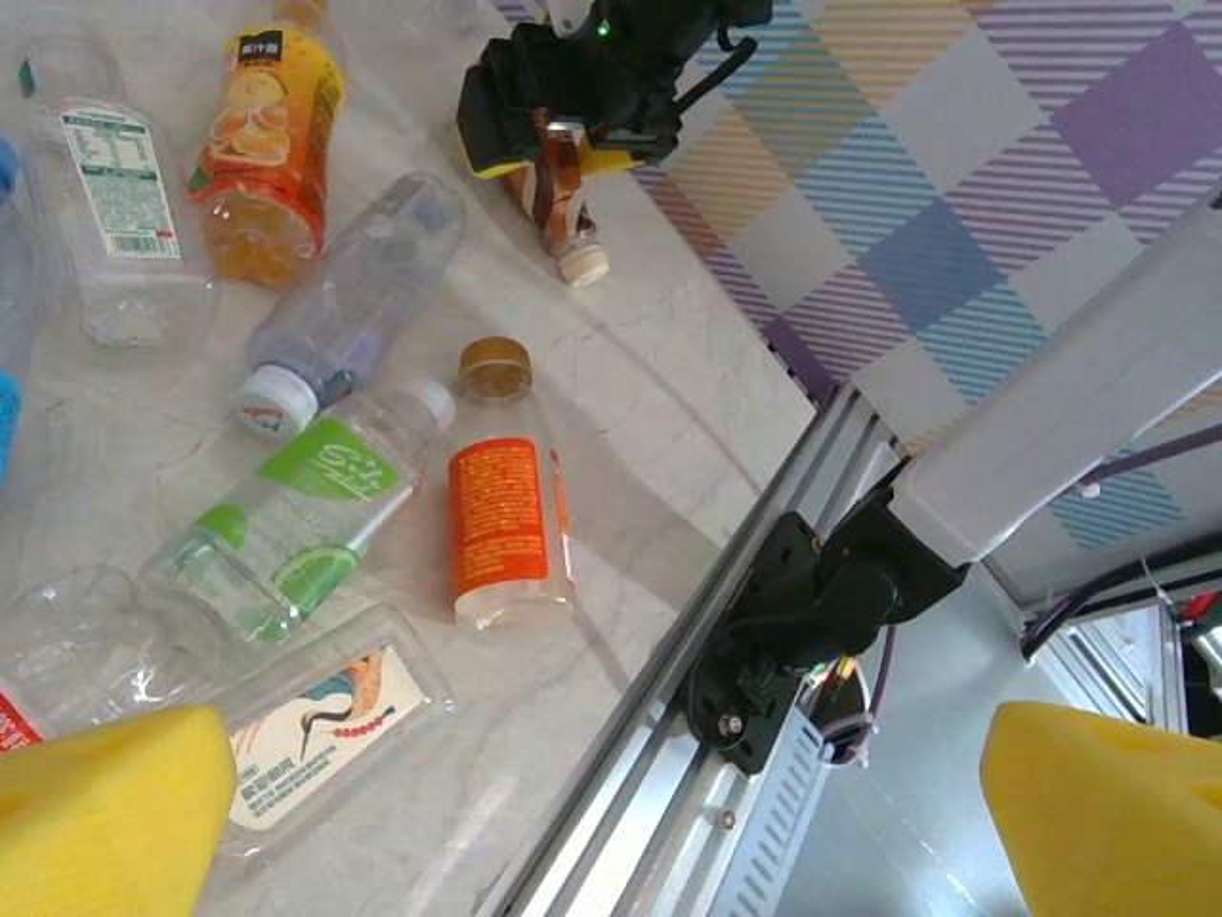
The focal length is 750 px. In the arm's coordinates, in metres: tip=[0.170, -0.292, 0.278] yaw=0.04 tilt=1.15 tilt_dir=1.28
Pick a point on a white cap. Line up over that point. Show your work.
White cap: at (277, 405)
Spot straight below the gripper: (182, 882)
Error right in the picture: about -0.019 m, after correcting for the viewing angle (in raw pixels, the point is right of the landing spot)
Error up in the picture: about 0.178 m
Picture right, in the arm's axes = (cos(yaw), sin(yaw)) = (cos(0.04), sin(0.04)) = (0.999, 0.040)
Picture up, in the arm's axes = (-sin(yaw), cos(yaw)) = (-0.040, 0.999)
Move = error right * picture right + error up * picture up = -0.019 * (0.999, 0.040) + 0.178 * (-0.040, 0.999) = (-0.026, 0.177) m
New position = tip + move = (0.170, -0.292) + (-0.026, 0.177) = (0.144, -0.115) m
Length of the move = sqrt((-0.026)^2 + 0.177^2) = 0.179 m
Lined up before the move (within 0.02 m)? 0.179 >= 0.02, so no
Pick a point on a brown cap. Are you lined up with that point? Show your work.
Brown cap: at (493, 363)
Spot straight below the gripper: (182, 882)
Error right in the picture: about 0.079 m
Error up in the picture: about 0.247 m
Picture right, in the arm's axes = (cos(yaw), sin(yaw)) = (cos(0.04), sin(0.04)) = (0.999, 0.040)
Picture up, in the arm's axes = (-sin(yaw), cos(yaw)) = (-0.040, 0.999)
Move = error right * picture right + error up * picture up = 0.079 * (0.999, 0.040) + 0.247 * (-0.040, 0.999) = (0.069, 0.250) m
New position = tip + move = (0.170, -0.292) + (0.069, 0.250) = (0.239, -0.042) m
Length of the move = sqrt(0.069^2 + 0.250^2) = 0.259 m
Lined up (within 0.02 m)? 0.259 >= 0.02, so no
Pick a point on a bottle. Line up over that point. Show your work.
Bottle: at (316, 352)
Spot straight below the gripper: (182, 882)
Error right in the picture: about -0.011 m, after correcting for the viewing angle (in raw pixels, the point is right of the landing spot)
Error up in the picture: about 0.207 m
Picture right, in the arm's axes = (cos(yaw), sin(yaw)) = (cos(0.04), sin(0.04)) = (0.999, 0.040)
Picture up, in the arm's axes = (-sin(yaw), cos(yaw)) = (-0.040, 0.999)
Move = error right * picture right + error up * picture up = -0.011 * (0.999, 0.040) + 0.207 * (-0.040, 0.999) = (-0.019, 0.206) m
New position = tip + move = (0.170, -0.292) + (-0.019, 0.206) = (0.151, -0.086) m
Length of the move = sqrt((-0.019)^2 + 0.206^2) = 0.207 m
Lined up before the move (within 0.02 m)? 0.207 >= 0.02, so no
